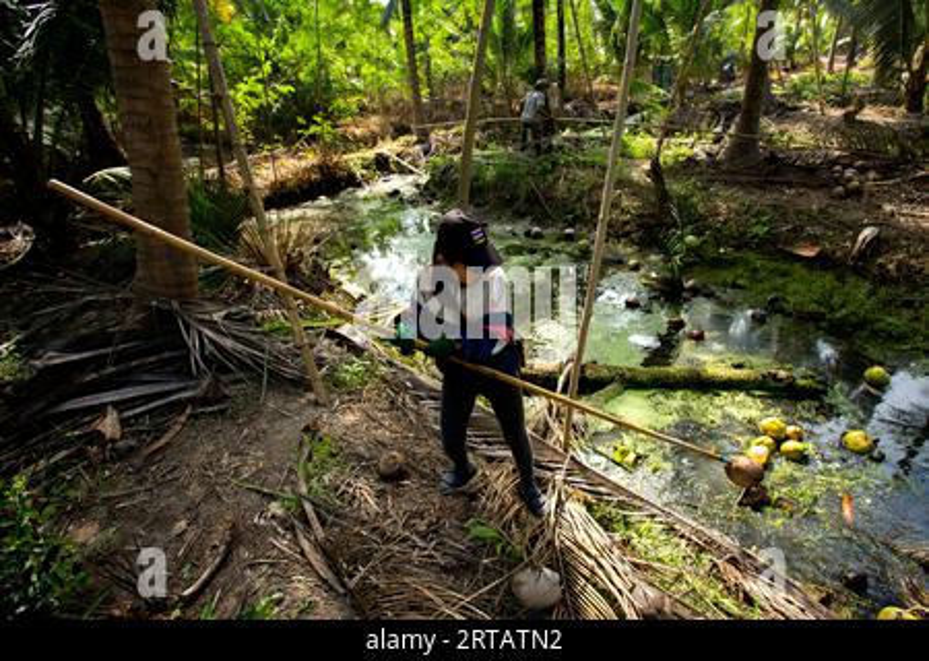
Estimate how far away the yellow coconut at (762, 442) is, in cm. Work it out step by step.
Edges: (751, 439), (776, 448)
True span ≈ 18.2 cm
Span in pixels = √((776 - 751)² + (448 - 439)²) = 27 px
Focal length ≈ 540 px
Distance = focal length × true span / span in pixels = 540 × 18.2 / 27 = 364.0 cm
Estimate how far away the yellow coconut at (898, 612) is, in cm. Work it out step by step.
Edges: (876, 615), (919, 615)
True span ≈ 20.4 cm
Span in pixels = 919 - 876 = 43 px
Distance = focal length × true span / span in pixels = 540 × 20.4 / 43 = 256.2 cm
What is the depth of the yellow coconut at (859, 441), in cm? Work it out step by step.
Edges: (840, 441), (874, 441)
True span ≈ 22.9 cm
Span in pixels = 874 - 840 = 34 px
Distance = focal length × true span / span in pixels = 540 × 22.9 / 34 = 363.7 cm
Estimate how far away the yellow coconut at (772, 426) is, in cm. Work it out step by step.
Edges: (758, 427), (786, 427)
True span ≈ 20.3 cm
Span in pixels = 786 - 758 = 28 px
Distance = focal length × true span / span in pixels = 540 × 20.3 / 28 = 391.5 cm
